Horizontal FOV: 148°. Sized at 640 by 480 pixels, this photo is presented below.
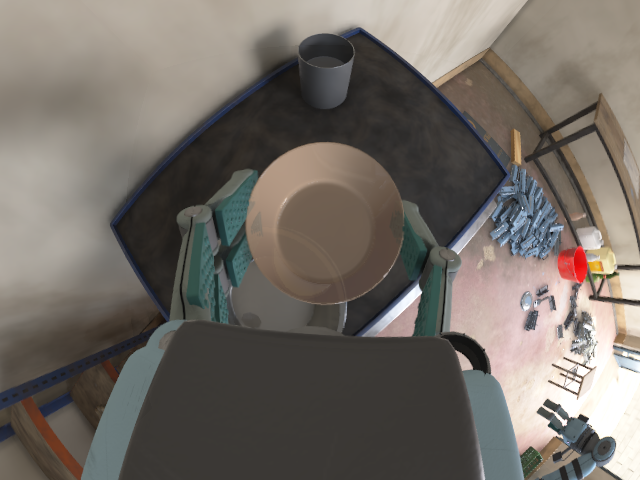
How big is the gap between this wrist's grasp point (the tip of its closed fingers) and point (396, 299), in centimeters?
28.8

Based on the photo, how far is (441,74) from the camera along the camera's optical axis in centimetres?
121.8

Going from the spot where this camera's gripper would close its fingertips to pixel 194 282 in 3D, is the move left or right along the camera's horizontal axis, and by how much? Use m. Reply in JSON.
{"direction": "left", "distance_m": 0.037}

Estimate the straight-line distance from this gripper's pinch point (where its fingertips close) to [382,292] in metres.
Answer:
0.285

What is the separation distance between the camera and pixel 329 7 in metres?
0.319

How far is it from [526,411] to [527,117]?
2.625 m

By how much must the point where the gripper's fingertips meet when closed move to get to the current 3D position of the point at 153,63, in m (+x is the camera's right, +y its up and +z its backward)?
(-0.221, 0.220, -0.082)

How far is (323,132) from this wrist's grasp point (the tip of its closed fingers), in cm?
31.6

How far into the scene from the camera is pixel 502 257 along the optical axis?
1365 millimetres

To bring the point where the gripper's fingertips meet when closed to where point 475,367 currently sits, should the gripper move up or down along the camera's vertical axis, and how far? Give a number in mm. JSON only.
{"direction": "down", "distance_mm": 38}

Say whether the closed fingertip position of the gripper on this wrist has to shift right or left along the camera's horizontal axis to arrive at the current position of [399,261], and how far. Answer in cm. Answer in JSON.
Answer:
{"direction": "right", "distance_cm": 12.6}

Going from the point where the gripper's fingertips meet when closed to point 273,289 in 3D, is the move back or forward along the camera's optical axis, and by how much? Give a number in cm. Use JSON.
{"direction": "forward", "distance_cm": 15.0}

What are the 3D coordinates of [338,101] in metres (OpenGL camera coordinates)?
(0.032, 0.241, -0.385)

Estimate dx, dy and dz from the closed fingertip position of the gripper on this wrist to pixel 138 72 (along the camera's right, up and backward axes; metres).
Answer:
(-0.237, 0.206, -0.075)

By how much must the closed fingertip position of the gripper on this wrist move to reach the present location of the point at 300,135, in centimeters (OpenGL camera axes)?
(-3.6, 16.7, -26.4)

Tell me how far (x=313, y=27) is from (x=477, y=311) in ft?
5.487

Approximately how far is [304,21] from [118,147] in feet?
1.252

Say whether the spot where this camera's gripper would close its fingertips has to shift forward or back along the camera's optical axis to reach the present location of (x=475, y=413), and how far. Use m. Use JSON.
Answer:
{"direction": "back", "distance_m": 0.102}

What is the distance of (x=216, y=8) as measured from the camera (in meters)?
0.204

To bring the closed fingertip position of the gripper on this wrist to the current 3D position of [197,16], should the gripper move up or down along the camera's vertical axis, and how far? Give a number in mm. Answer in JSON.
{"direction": "up", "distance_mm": 275}
